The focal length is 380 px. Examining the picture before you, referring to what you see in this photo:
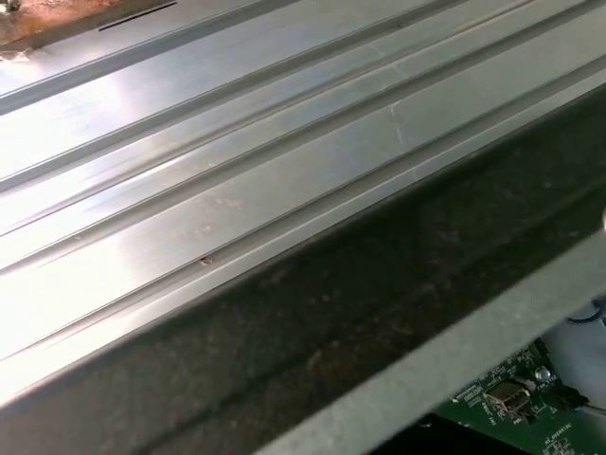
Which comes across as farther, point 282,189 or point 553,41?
point 553,41

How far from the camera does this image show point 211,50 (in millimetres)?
200

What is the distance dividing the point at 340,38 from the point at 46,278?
0.653 feet

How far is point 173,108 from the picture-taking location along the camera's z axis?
19.5 centimetres

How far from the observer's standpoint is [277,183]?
0.202 m

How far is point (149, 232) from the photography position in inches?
7.48

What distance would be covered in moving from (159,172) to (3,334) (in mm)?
103

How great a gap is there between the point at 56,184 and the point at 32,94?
0.154ft

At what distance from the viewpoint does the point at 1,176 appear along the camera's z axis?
17.9cm

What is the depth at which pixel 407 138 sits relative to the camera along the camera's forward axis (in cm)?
21.5

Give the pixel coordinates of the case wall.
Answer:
[379, 313]

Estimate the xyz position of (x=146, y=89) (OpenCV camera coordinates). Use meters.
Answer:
(-0.082, -0.074, 0.194)

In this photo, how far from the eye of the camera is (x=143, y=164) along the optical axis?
19.1 centimetres

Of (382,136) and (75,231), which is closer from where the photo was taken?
(75,231)

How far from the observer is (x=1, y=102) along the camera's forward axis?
18.2 centimetres

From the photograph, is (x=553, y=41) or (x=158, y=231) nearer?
(x=158, y=231)

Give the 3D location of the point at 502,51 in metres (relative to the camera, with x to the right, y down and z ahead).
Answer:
(0.123, -0.111, 0.229)
